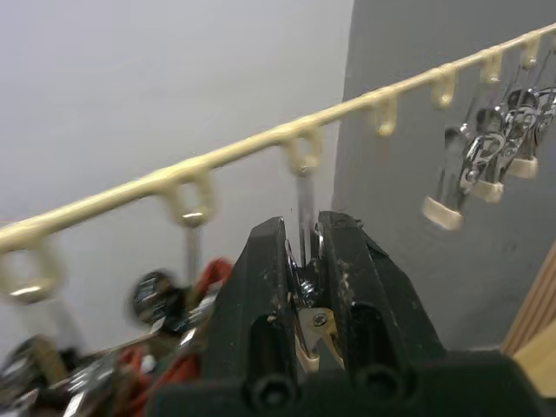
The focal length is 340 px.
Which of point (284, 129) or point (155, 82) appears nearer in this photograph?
point (284, 129)

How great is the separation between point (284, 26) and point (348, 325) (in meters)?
0.85

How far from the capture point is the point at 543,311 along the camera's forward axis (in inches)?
15.60

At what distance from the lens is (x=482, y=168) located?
0.504ft

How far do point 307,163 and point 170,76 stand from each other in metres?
0.74

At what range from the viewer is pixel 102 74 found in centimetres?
67.8

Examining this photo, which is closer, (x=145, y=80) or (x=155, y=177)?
(x=155, y=177)

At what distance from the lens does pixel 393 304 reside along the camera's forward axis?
0.07m

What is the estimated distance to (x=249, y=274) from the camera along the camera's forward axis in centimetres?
7.7

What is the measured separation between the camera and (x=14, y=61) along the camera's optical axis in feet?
1.99

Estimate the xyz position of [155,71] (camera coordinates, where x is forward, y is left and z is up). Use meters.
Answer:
(0.721, 0.259, 0.287)

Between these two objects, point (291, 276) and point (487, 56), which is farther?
point (487, 56)

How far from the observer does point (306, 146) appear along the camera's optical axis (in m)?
0.09

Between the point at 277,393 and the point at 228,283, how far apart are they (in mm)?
30

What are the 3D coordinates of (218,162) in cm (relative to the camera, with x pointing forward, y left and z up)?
(7.4, 1.3, 1.0)

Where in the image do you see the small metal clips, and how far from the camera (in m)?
(301, 286), 0.089 m

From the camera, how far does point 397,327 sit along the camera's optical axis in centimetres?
6.1
